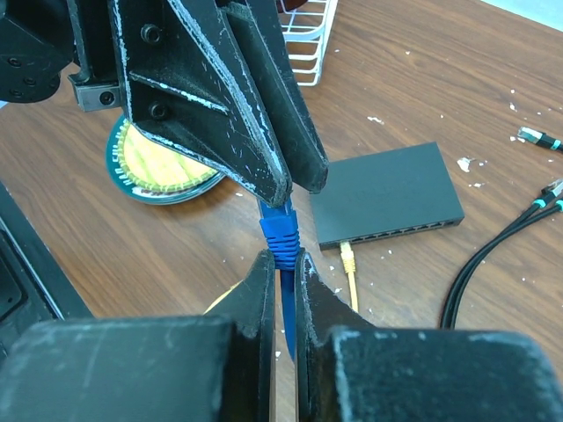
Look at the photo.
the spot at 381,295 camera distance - 0.370 meters
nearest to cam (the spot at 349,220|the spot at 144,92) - The spot at 144,92
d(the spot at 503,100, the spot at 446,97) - 0.070 meters
